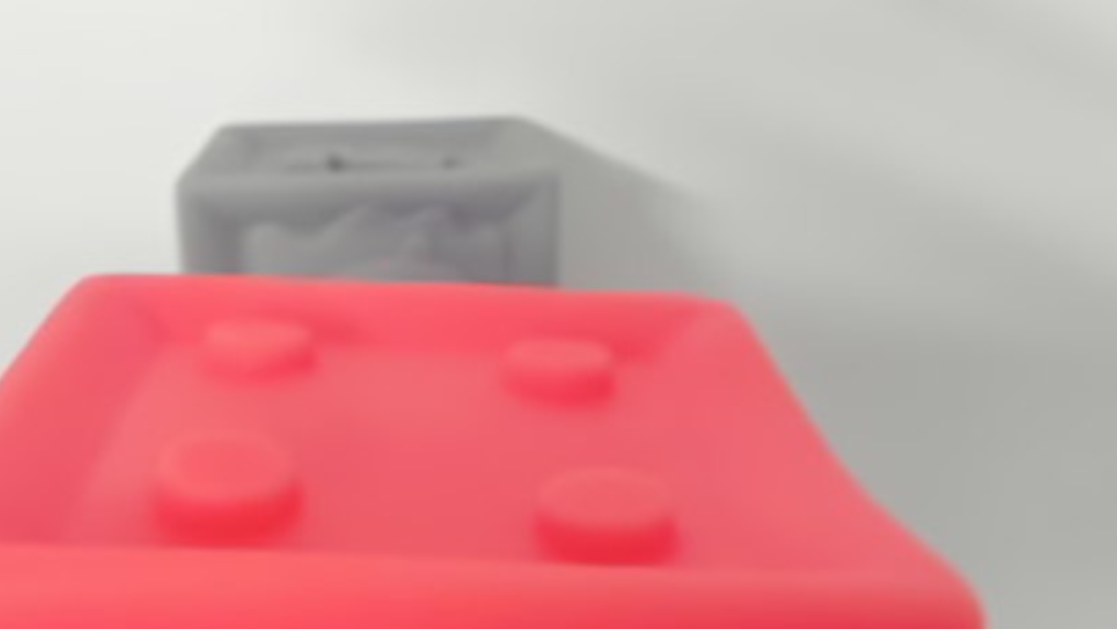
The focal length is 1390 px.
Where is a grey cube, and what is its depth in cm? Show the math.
Pixel: (399, 201)
Edge pixels: (179, 200), (558, 200)
Apparent size = 558 − 179 = 379 px
True size ≈ 5.2 cm
Depth = focal length × true size / apparent size = 1390 × 5.2 / 379 = 19.1 cm
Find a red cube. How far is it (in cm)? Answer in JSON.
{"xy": [325, 627], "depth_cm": 6.7}
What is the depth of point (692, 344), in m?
0.099
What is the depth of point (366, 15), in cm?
23.6
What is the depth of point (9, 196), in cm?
24.4
